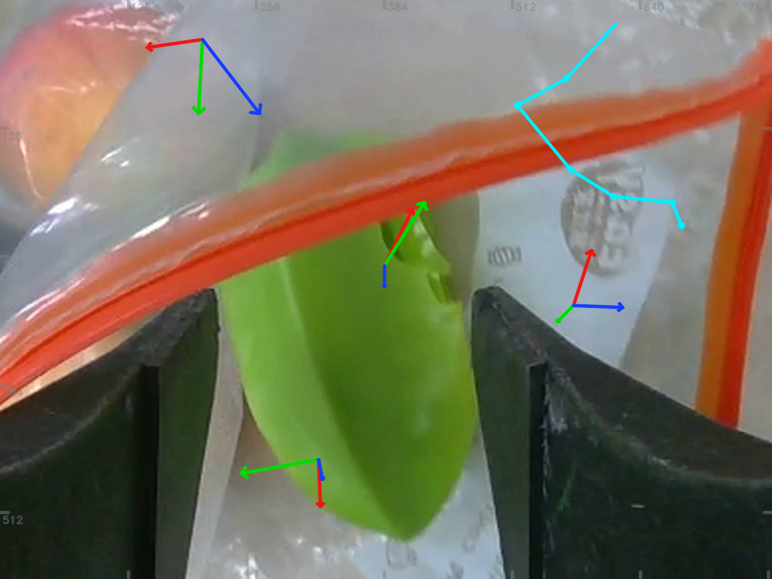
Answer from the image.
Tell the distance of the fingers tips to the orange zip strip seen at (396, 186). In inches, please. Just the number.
1.0
